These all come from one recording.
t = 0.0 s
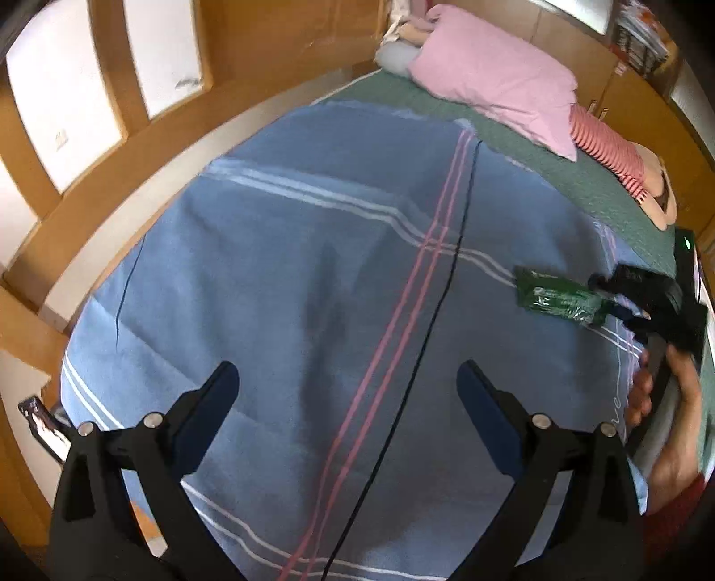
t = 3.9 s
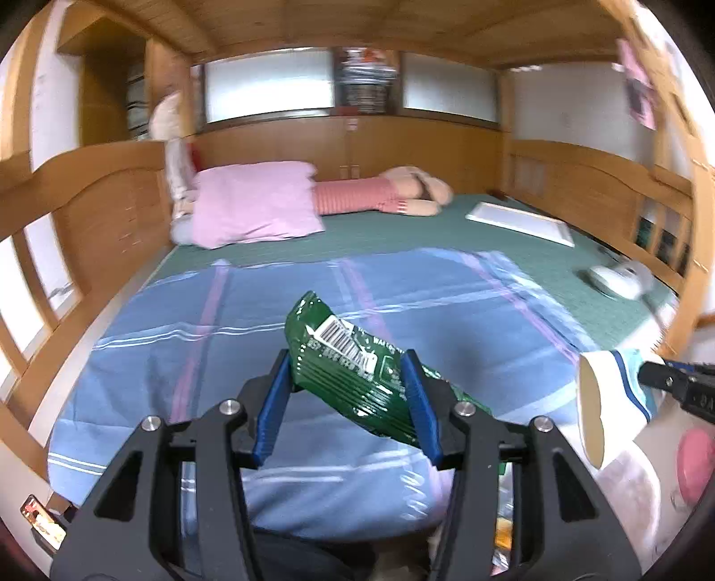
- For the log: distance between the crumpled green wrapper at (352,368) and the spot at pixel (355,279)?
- 56.5 centimeters
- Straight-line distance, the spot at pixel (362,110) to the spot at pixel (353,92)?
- Around 13.6 centimeters, point to point.
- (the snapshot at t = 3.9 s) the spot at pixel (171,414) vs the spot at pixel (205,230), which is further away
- The farther one is the spot at pixel (205,230).
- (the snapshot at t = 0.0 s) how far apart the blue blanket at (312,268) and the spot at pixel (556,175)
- Around 54.7 centimeters.
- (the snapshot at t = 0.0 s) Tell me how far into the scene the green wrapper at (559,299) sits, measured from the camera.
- 23.3 centimeters from the camera.
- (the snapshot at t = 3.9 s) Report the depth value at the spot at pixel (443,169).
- Maybe 152.3 centimeters.
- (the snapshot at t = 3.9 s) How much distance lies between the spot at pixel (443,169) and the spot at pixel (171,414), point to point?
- It comes to 175.3 centimeters.
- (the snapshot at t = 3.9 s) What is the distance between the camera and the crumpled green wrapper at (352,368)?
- Estimated at 10.6 centimeters.
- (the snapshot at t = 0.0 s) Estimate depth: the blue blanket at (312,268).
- The camera is 24.0 centimeters from the blue blanket at (312,268).
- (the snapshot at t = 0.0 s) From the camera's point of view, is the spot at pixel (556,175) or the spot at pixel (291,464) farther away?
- The spot at pixel (556,175), it's more distant.
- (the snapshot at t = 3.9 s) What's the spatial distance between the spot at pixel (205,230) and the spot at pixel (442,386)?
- It's about 99.4 centimeters.
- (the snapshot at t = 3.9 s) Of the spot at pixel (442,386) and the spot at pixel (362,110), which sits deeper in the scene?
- That's the spot at pixel (362,110).
